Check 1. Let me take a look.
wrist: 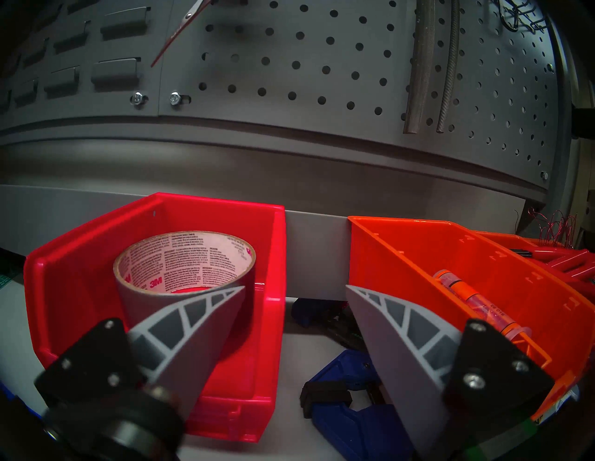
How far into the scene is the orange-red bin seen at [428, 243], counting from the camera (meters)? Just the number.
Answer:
0.19
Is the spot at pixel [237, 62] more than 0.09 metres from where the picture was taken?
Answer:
yes
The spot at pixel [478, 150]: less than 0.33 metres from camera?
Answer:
yes
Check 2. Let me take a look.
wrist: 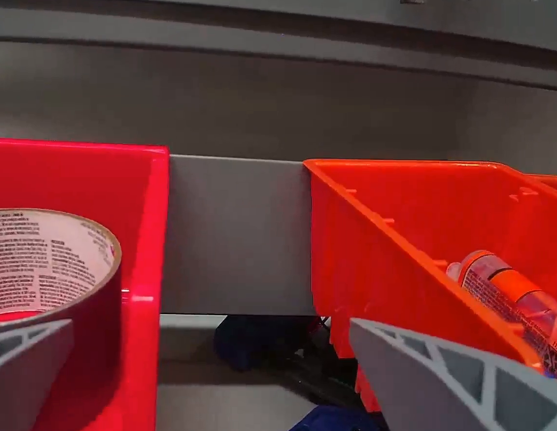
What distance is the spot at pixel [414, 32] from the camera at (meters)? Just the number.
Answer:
0.24
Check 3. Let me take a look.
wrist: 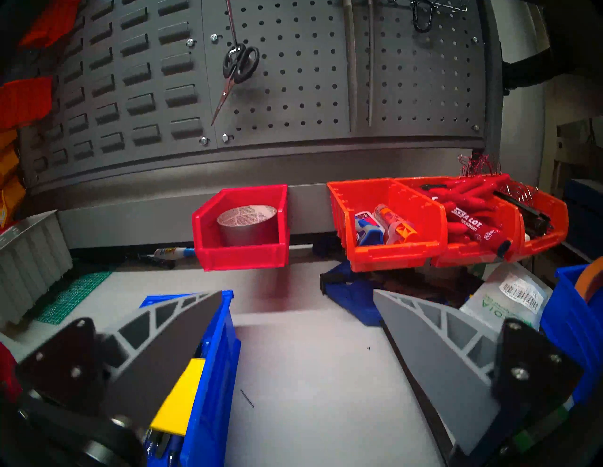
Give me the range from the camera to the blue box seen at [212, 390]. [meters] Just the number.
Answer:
0.17
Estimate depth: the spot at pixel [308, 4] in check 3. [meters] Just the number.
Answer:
0.28
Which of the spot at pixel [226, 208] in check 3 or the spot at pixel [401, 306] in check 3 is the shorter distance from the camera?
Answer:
spot at pixel [401, 306] in check 3
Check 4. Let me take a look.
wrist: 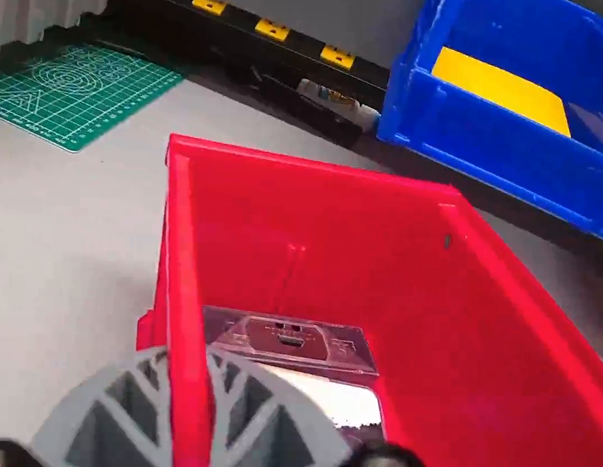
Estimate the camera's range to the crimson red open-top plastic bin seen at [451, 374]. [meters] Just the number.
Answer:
0.19
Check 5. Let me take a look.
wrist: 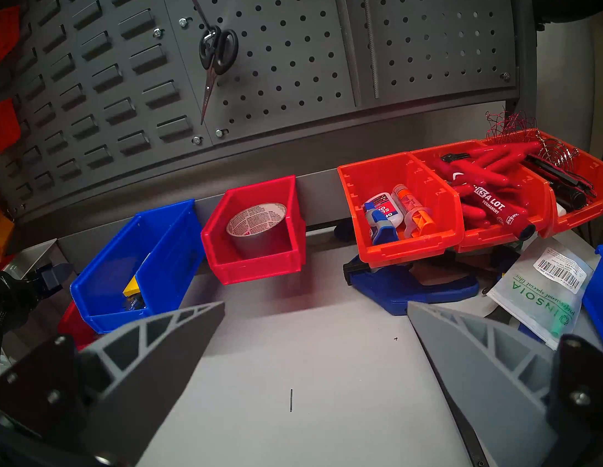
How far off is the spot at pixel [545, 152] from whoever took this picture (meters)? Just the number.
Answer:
0.29
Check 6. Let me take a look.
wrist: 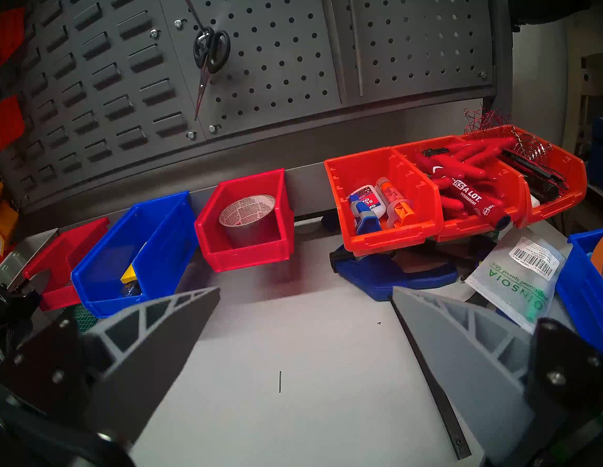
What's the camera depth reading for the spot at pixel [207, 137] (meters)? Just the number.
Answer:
0.38
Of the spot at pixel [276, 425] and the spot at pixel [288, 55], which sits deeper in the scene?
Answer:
spot at pixel [288, 55]
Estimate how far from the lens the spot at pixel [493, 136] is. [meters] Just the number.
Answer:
0.33
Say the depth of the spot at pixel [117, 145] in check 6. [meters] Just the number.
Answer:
0.38
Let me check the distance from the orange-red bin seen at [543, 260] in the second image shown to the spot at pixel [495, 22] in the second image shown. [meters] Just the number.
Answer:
0.13
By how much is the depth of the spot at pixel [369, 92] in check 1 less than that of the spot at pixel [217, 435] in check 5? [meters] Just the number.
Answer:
0.07
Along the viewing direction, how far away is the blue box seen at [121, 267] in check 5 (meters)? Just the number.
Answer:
0.35
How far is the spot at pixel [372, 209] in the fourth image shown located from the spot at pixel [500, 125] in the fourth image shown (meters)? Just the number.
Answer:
0.06
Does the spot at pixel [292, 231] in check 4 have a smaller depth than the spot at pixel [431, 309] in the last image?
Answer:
no
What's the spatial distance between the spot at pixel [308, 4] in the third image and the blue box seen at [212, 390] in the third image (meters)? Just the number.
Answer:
0.48
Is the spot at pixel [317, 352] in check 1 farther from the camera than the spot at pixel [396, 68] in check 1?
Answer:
yes
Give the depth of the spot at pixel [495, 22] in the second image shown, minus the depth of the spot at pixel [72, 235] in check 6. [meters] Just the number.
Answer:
-0.15
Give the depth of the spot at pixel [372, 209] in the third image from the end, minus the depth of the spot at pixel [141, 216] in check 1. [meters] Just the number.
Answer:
0.05
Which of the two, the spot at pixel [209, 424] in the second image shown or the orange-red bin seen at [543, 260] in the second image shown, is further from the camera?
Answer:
spot at pixel [209, 424] in the second image shown
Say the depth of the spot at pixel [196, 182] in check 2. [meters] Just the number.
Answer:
0.21
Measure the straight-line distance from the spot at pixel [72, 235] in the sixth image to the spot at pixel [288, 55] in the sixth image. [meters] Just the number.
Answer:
0.46
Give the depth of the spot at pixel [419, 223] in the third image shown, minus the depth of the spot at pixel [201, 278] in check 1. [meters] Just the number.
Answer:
0.08
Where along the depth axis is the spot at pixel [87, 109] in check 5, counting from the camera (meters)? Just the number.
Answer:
0.36
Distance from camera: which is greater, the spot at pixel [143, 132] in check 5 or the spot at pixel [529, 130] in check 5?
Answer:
spot at pixel [143, 132] in check 5
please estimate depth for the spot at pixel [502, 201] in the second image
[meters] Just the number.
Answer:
0.22
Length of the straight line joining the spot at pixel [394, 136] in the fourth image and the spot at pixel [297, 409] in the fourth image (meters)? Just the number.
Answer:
0.15
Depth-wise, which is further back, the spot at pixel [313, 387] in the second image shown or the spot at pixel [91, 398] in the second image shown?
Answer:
spot at pixel [313, 387] in the second image shown
